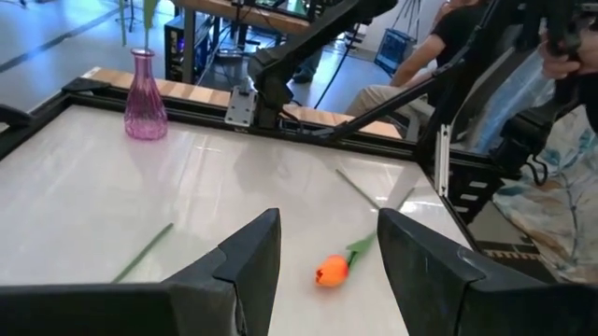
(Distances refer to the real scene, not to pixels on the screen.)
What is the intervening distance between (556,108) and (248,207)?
711 millimetres

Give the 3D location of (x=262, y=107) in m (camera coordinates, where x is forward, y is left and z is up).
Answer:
(0.608, 0.080, 0.127)

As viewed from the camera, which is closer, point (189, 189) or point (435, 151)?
point (189, 189)

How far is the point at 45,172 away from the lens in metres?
0.411

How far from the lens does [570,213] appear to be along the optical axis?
1.918 m

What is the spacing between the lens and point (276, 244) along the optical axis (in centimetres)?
9.4

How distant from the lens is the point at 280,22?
5.736 ft

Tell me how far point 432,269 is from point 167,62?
8.430 feet

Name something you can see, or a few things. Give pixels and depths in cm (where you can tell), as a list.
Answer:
- person (439, 56)
- orange tulip (334, 271): 36.5 cm
- pink vase (145, 99): 50.2 cm

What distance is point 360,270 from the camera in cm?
41.5

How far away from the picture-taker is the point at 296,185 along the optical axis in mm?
528

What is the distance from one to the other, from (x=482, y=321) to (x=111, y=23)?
4.286 metres

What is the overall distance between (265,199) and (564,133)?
2.468 m

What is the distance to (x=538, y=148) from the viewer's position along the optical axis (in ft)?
2.280

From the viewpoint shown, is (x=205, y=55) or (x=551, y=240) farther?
(x=205, y=55)

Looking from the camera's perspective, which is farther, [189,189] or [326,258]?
[189,189]

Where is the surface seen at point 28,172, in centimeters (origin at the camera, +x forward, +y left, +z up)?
(40.4, 36.9, -0.2)

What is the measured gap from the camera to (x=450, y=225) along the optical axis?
1.785 feet
